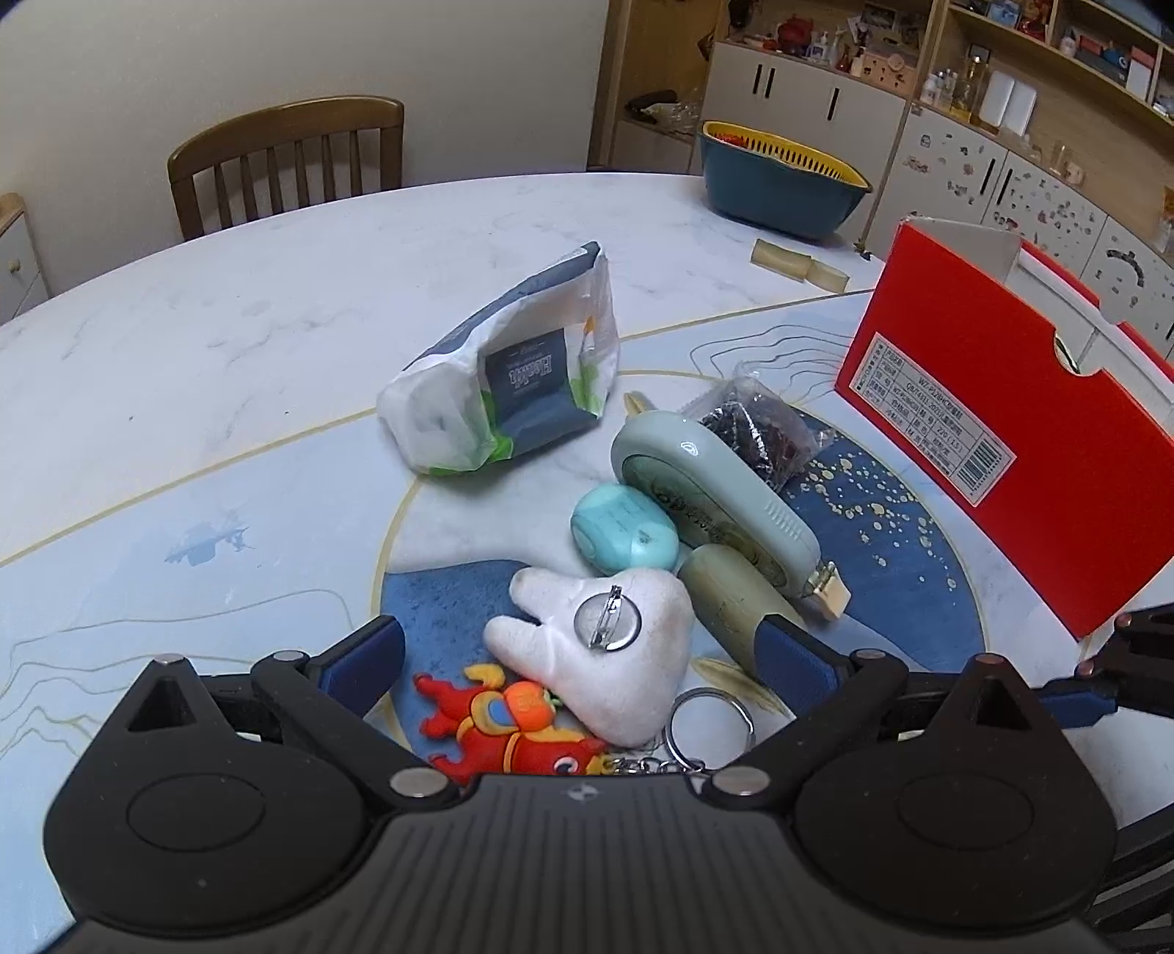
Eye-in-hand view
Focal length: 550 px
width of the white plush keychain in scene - 5.7 cm
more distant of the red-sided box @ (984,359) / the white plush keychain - the red-sided box
